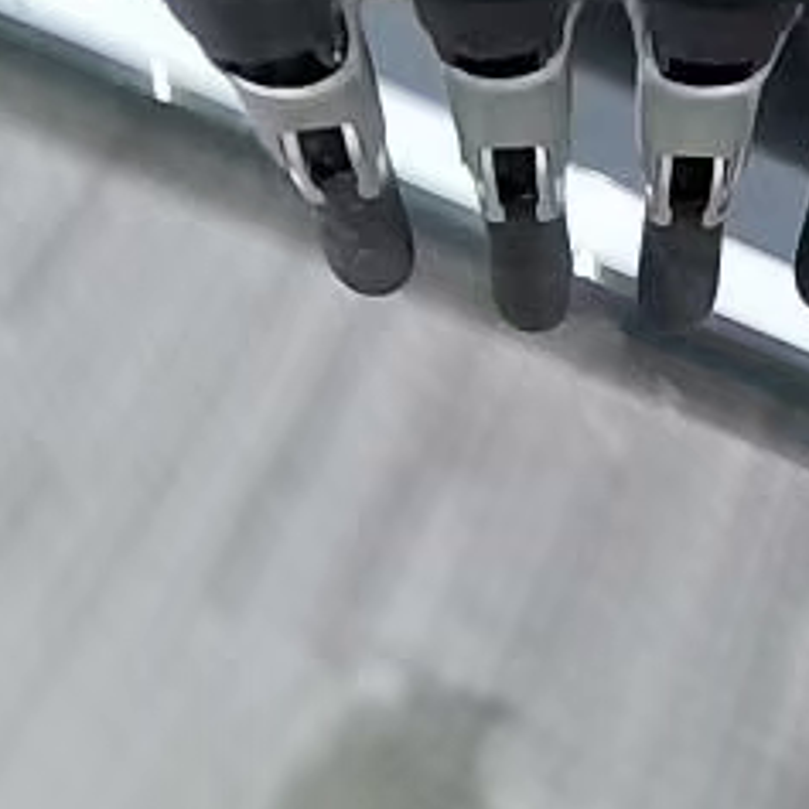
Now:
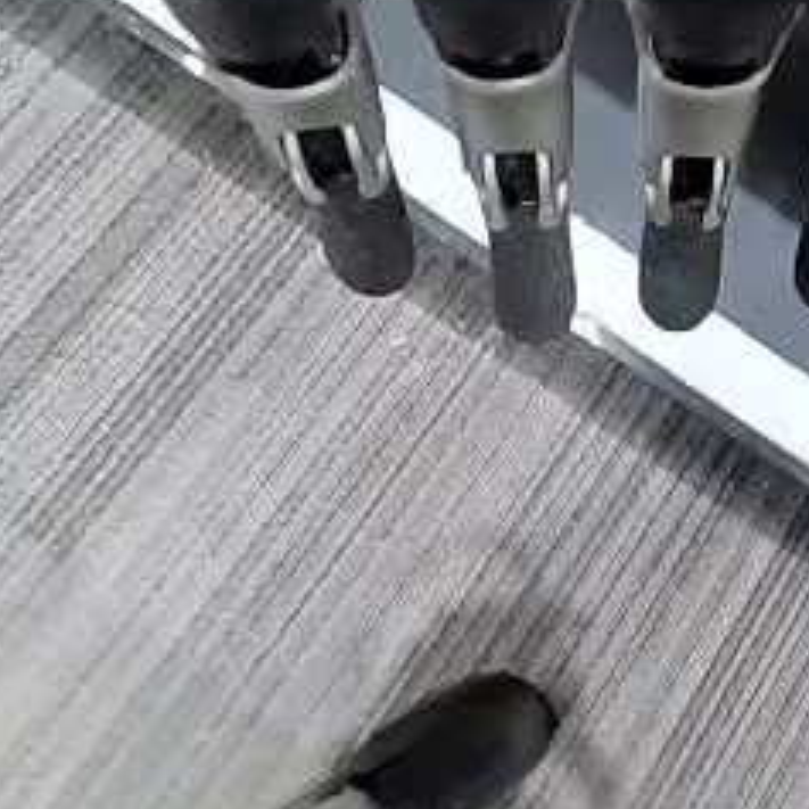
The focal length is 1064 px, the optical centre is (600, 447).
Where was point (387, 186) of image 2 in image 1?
on the gripper
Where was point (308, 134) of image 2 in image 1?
on the gripper
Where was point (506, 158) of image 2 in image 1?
on the gripper
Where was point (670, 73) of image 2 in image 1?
on the gripper
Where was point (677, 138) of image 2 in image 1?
on the gripper
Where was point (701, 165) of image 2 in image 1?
on the gripper
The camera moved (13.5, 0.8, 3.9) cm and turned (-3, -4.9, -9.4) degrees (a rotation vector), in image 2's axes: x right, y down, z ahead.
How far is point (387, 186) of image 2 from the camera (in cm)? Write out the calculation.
Match in image 1: it moves with the camera, so can't triangulate
Estimated depth ≈ 14.7 cm
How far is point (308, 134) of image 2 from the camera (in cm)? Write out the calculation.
Match in image 1: it moves with the camera, so can't triangulate
Estimated depth ≈ 13.0 cm
